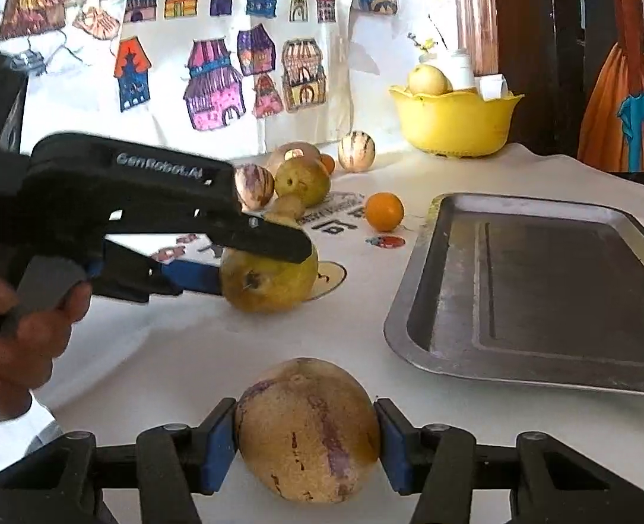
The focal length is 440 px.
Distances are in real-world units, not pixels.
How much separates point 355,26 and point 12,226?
23.96 inches

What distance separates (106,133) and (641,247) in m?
0.517

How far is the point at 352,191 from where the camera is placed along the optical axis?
495 mm

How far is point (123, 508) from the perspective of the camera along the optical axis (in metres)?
0.127

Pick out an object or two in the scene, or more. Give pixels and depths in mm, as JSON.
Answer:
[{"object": "tray", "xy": [563, 297], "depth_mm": 253}, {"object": "pear", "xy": [269, 279], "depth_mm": 235}, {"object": "white printed tablecloth", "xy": [195, 362], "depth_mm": 216}]

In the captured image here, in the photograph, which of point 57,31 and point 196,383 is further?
point 57,31

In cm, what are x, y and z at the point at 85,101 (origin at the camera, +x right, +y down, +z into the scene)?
(-24.0, -17.1, 39.0)

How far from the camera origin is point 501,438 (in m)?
0.158

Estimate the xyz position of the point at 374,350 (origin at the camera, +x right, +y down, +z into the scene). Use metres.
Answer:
(0.027, 0.045, 0.221)

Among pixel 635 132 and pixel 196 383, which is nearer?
pixel 196 383

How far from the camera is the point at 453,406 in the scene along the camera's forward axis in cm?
17.8

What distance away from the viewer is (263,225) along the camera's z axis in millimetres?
205

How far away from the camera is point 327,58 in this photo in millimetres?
590

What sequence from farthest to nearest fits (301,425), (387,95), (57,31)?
1. (387,95)
2. (57,31)
3. (301,425)

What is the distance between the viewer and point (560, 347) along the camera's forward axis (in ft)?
0.675

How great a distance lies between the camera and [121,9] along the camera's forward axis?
38.0 cm

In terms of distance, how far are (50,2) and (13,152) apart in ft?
1.041

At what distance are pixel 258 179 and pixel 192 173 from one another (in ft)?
0.839
